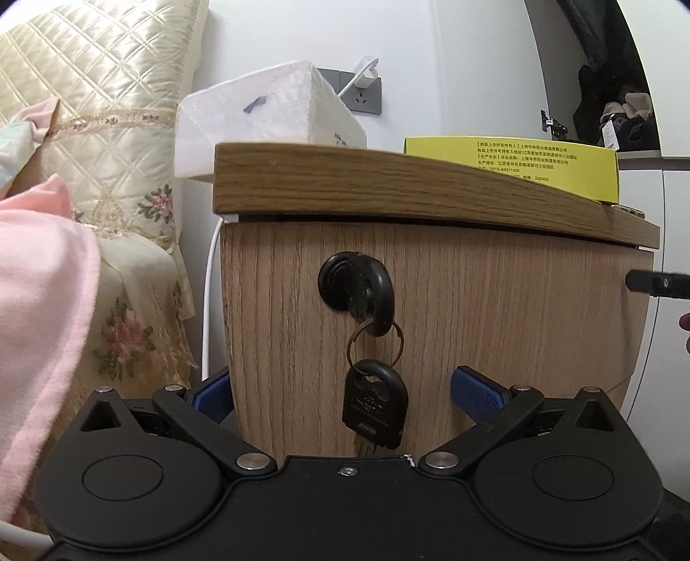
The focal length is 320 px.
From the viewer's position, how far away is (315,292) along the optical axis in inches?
4.68

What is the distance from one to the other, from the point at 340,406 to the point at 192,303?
376 millimetres

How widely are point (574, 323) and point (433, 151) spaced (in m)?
0.155

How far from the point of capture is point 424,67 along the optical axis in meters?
0.569

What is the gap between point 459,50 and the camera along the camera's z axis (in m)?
0.562

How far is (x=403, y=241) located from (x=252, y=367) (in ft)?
0.253

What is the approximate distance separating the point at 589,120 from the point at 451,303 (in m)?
0.976

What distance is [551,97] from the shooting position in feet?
2.145

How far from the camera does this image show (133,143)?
0.326 m

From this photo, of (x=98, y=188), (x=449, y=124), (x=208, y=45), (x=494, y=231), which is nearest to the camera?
(x=494, y=231)

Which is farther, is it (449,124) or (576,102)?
(576,102)

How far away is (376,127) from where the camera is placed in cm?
56.3

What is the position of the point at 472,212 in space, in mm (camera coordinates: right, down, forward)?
(52, -32, 128)

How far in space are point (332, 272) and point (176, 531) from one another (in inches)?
3.71

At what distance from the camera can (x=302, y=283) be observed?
0.117 metres

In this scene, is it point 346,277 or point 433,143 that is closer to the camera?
point 346,277

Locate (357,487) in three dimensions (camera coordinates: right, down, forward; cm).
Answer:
(0.1, 3.8, 5.2)

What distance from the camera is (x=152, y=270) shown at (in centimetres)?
25.7

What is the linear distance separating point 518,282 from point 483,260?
0.030 metres

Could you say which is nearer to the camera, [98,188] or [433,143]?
[433,143]

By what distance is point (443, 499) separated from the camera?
0.047m

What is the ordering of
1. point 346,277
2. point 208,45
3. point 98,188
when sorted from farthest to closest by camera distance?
1. point 208,45
2. point 98,188
3. point 346,277

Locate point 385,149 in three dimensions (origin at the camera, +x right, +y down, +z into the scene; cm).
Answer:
(6.7, -26.7, 57.7)
